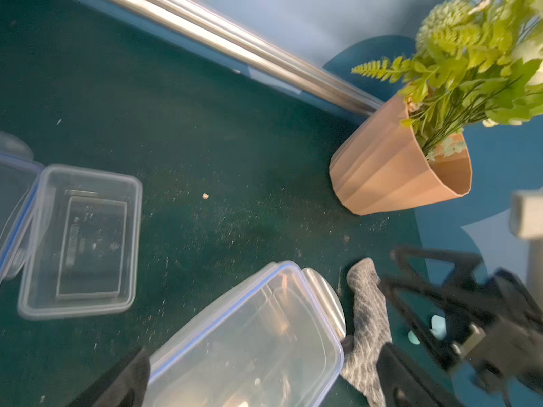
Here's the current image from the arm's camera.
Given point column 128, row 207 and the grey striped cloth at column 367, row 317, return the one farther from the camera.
The grey striped cloth at column 367, row 317
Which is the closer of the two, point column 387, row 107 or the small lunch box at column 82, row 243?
The small lunch box at column 82, row 243
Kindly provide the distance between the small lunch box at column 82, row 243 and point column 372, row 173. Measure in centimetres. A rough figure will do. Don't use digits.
Forty-two centimetres
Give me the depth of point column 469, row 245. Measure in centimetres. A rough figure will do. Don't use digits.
Fifty-six centimetres
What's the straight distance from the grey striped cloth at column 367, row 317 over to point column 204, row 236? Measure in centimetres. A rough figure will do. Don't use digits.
Twenty-nine centimetres
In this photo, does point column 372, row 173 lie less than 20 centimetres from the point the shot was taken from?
No
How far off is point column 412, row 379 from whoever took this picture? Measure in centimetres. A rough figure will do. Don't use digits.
Seven centimetres
